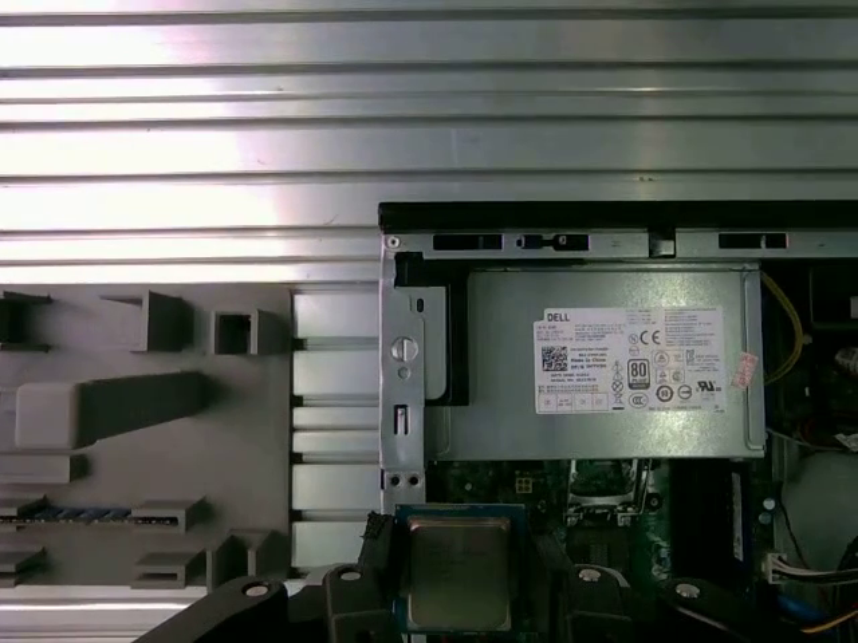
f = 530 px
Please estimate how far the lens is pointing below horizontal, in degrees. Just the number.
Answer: 86
